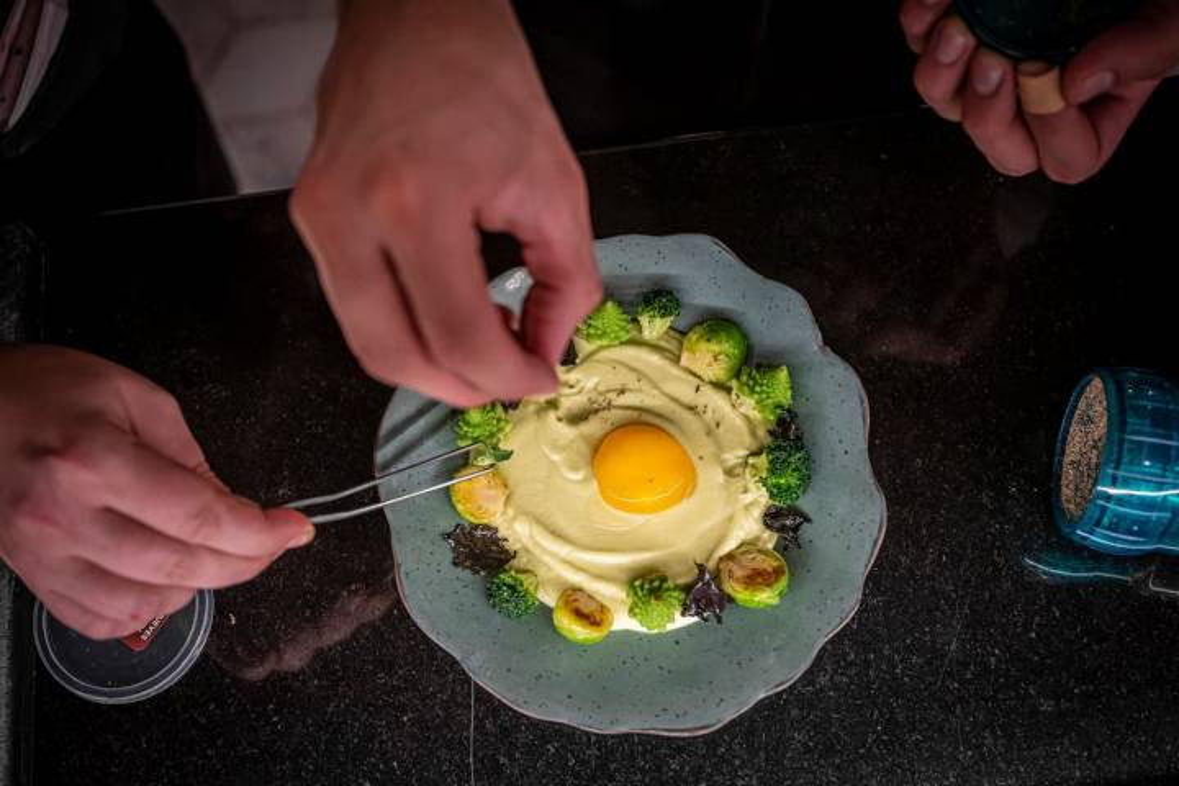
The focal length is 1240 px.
Question: From where this photo was taken, how far away is the green vegetable garnish near 783,470? Measure in centimeters.
Answer: 55.2 centimeters

Question: How wide is the ceramic plate near 686,654 from the gripper's point of view? Measure in centimeters.
Answer: 22.0 centimeters

Question: I'm about to grab the roasted brussels sprout near 754,575. How wide is it? Measure in centimeters.
Answer: 3.1 centimeters

Question: How far off is the ceramic plate near 686,654 from whoever took this picture? Measure in centimeters.
Answer: 56.1 centimeters

Question: Planning a pinch grasp on the green vegetable garnish near 783,470: how wide is it? Measure in centimeters.
Answer: 2.6 centimeters

Question: open gripper how much for the metal tweezers near 377,482? Measure in centimeters.
Answer: 1.4 centimeters

